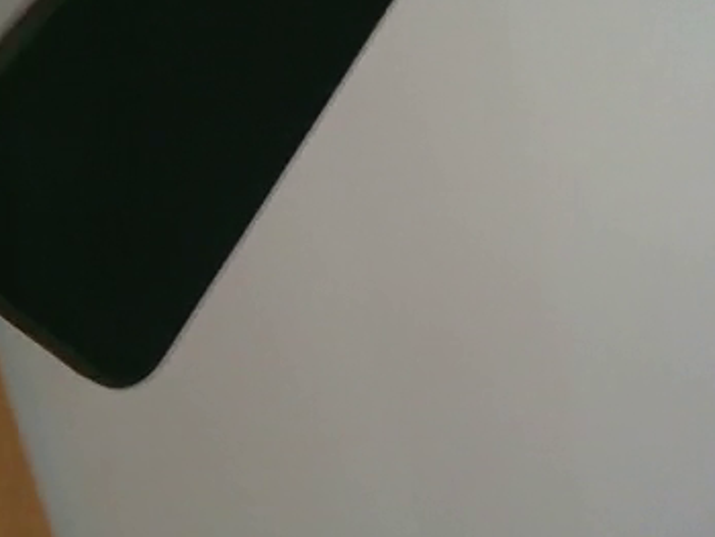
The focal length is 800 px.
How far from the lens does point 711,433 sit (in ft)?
1.969

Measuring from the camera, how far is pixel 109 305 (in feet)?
0.526

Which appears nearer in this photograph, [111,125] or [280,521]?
[111,125]

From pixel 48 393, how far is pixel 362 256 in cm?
26.1

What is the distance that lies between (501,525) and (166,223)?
524 mm

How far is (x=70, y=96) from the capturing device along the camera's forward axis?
144 mm

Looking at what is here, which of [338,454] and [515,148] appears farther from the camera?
[338,454]

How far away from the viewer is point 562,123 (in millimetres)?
550

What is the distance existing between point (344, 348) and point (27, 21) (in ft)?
1.540

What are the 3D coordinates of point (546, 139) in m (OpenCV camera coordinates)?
(0.131, -0.089, 0.553)

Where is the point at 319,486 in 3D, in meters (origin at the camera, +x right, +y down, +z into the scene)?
(-0.029, 0.167, 0.620)

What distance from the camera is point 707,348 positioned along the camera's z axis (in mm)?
584

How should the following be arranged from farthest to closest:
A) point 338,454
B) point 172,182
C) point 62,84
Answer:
point 338,454 → point 172,182 → point 62,84

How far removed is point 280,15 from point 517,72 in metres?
0.388

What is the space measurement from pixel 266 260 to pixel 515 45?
229 millimetres

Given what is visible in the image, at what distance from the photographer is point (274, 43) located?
184 mm

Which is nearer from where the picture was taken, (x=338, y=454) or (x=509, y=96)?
(x=509, y=96)

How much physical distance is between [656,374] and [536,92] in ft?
0.737

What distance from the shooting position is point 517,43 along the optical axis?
0.539 m

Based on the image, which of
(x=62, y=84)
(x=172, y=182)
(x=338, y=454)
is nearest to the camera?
(x=62, y=84)

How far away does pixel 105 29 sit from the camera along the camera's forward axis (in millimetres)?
147

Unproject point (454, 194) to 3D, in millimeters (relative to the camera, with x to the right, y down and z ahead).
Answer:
(68, -52, 564)

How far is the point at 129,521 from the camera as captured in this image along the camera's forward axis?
2.063 feet
